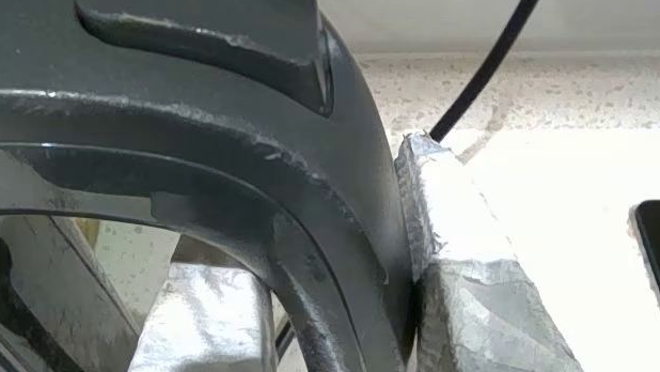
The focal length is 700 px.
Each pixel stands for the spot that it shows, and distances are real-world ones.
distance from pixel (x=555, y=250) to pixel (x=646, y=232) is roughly 5 cm
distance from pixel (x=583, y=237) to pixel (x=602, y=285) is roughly 3 cm
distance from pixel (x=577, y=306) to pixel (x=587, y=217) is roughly 6 cm
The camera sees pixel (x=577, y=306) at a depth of 34 cm.
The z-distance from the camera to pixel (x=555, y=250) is 36 cm.
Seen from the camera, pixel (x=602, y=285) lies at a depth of 35 cm.
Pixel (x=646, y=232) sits 37 cm from the camera.
